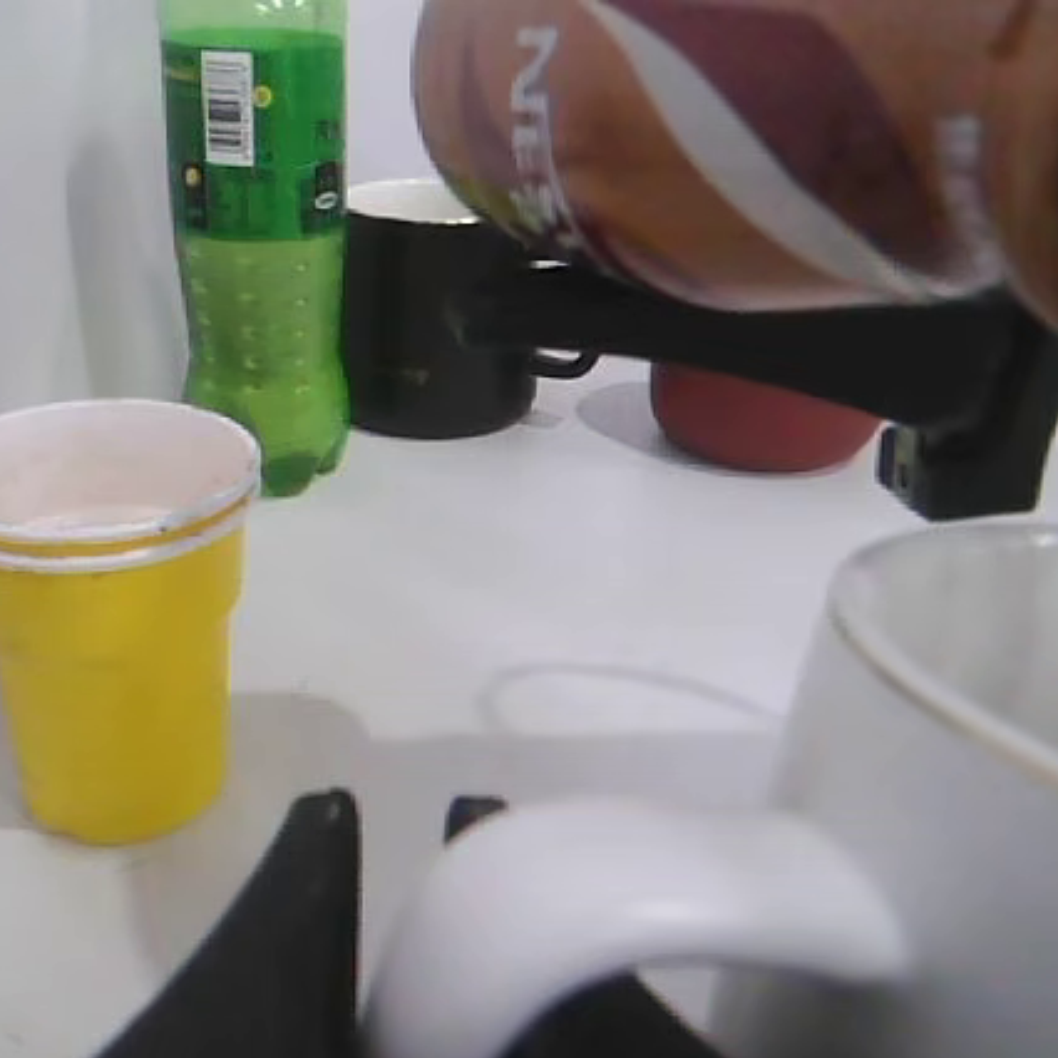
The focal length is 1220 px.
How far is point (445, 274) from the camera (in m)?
0.457
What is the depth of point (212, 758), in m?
0.282
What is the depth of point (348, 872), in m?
0.100
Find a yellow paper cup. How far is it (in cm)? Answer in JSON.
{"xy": [100, 624], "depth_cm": 24.2}
